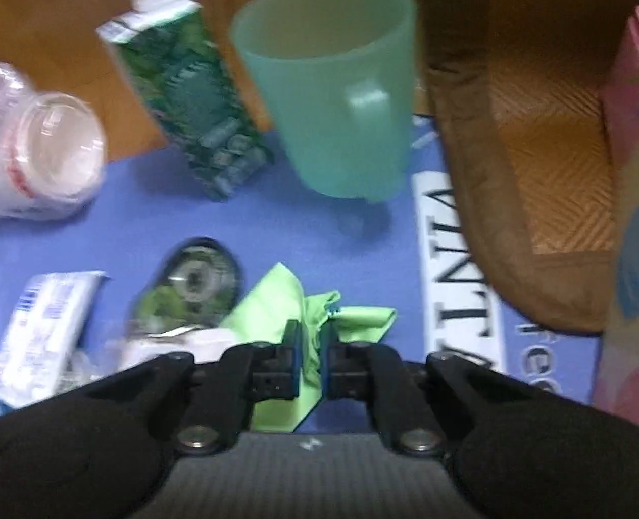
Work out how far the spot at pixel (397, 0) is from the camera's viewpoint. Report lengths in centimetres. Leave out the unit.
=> 12.1
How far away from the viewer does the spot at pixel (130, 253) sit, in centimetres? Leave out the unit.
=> 21.3
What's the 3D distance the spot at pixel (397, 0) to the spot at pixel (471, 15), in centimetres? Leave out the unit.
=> 7.4
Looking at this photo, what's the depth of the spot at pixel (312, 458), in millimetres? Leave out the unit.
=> 54
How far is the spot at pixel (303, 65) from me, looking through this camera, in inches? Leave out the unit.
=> 4.7
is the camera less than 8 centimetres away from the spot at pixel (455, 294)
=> no
